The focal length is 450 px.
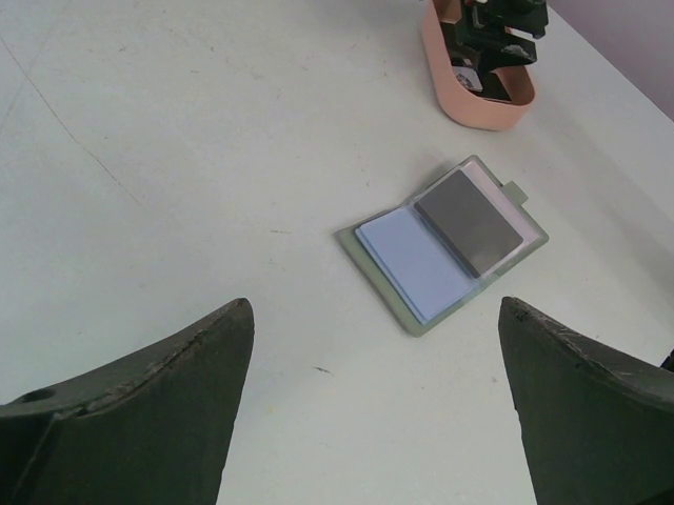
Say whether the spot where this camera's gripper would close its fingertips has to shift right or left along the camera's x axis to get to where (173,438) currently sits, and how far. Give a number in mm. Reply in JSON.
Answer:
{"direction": "left", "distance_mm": 46}

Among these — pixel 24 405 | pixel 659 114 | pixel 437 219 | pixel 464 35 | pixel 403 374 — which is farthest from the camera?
pixel 659 114

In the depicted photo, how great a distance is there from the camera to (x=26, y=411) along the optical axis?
0.064 metres

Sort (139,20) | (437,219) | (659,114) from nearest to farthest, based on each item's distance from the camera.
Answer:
(437,219)
(139,20)
(659,114)

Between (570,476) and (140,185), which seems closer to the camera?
(570,476)

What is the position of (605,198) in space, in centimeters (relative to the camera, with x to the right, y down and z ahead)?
(29.6, -6.0, 47.1)

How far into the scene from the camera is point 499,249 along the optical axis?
1.203 ft

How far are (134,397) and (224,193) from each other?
0.992ft

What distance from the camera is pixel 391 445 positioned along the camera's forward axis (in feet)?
0.984

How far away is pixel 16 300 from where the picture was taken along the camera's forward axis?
11.74 inches

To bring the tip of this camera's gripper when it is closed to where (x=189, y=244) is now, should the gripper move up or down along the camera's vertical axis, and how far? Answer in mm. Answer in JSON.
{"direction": "up", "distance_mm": 24}

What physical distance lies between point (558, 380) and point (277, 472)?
229 mm

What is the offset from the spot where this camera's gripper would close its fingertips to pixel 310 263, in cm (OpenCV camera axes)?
(-3.3, -1.0, 20.6)

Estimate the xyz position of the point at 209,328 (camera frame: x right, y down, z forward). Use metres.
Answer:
(-0.032, 0.019, 0.117)

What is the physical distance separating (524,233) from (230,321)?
30.4 centimetres

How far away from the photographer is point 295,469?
0.926ft

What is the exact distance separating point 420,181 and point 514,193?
0.286ft

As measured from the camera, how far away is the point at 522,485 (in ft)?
1.002

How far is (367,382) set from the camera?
31.8cm

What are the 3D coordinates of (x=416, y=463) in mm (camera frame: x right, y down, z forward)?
(54, 141, 298)

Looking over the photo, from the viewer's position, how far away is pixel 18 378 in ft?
0.911

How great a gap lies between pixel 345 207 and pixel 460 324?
0.137 meters

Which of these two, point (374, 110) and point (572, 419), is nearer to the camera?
point (572, 419)

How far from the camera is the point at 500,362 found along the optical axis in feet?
1.138

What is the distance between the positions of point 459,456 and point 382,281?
13.7 centimetres

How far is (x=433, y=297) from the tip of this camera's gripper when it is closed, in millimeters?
215

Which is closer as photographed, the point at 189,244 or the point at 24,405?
the point at 24,405
